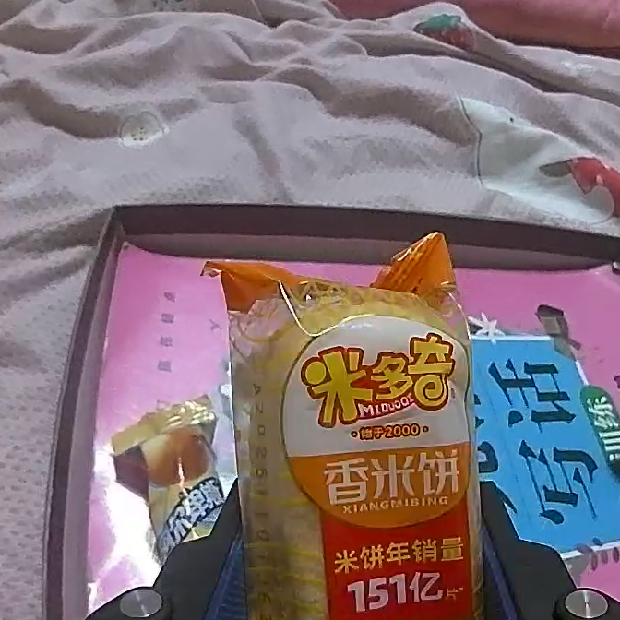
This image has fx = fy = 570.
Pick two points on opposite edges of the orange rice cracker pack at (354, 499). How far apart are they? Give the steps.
True size ≈ 4.1 cm
Edge pixels: (242, 508), (477, 491)
Apparent size = √((477 - 242)² + (508 - 491)²) = 236 px
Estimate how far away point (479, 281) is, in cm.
30.1
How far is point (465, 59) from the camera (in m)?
0.469
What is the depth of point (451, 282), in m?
0.107
